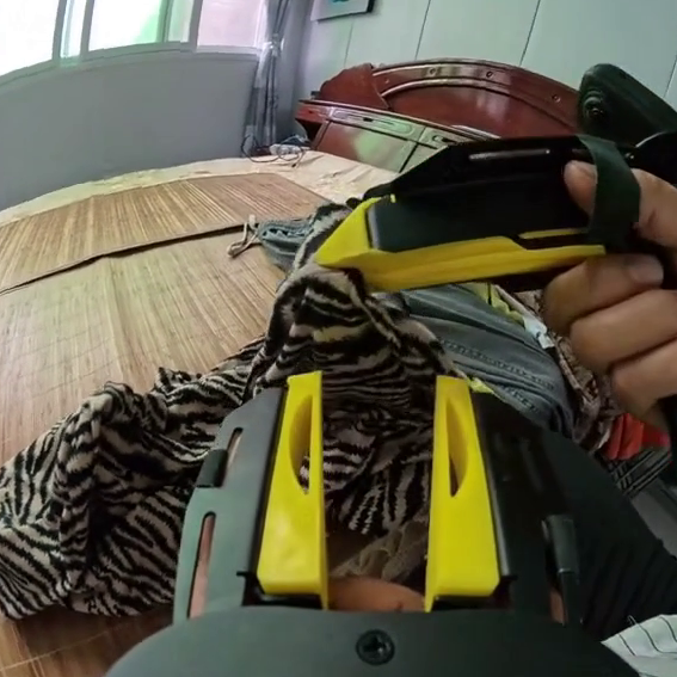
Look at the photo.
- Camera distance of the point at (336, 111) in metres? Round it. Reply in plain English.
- From the lens, the point at (336, 111) is about 1.7 metres away.
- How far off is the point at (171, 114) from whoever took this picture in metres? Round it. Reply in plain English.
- The point at (171, 114) has a depth from the camera of 1.8 metres.
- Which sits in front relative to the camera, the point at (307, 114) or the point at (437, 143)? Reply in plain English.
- Checking the point at (307, 114) against the point at (437, 143), the one with less depth is the point at (437, 143).
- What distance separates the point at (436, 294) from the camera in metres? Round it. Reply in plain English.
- Judging by eye, the point at (436, 294) is 0.5 metres from the camera.
